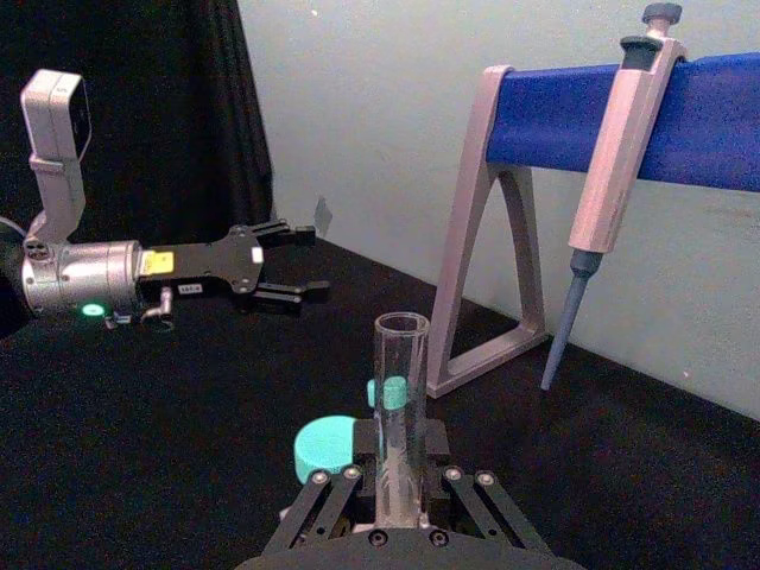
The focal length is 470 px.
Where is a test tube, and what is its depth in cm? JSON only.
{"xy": [394, 492], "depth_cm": 14.2}
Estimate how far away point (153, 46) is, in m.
0.85
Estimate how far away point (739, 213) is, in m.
0.35
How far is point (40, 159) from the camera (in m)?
0.28
